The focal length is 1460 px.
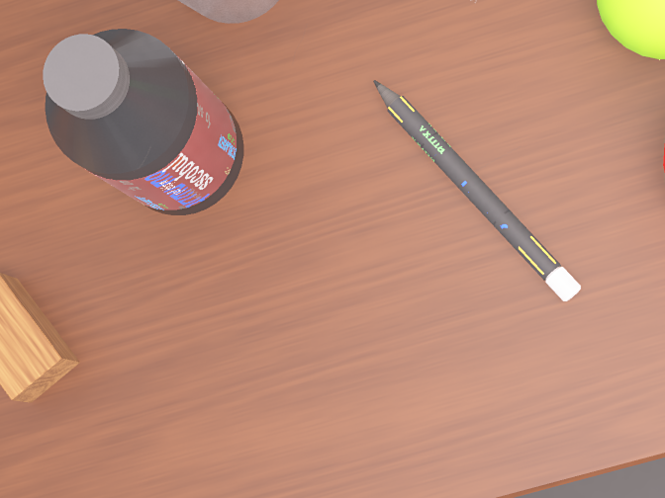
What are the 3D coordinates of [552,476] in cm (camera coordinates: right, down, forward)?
(9.6, 9.9, 63.6)

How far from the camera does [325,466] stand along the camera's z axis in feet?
2.143

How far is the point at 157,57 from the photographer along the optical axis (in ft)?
1.913

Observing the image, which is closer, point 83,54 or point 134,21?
point 83,54

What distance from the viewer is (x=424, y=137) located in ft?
2.160

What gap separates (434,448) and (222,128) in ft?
0.556

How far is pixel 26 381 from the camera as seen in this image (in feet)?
2.156

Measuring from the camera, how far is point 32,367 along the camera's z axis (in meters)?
0.658

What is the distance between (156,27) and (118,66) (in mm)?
154

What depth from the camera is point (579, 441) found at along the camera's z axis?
636mm

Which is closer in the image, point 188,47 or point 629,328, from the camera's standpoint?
point 629,328

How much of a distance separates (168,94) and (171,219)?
114 mm

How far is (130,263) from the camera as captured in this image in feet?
2.242

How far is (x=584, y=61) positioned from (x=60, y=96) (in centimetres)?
24.4

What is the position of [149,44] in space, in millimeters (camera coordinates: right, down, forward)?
(-73, -82, 587)

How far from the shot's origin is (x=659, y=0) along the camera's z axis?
0.605 metres

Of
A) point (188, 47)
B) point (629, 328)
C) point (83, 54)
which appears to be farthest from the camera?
point (188, 47)
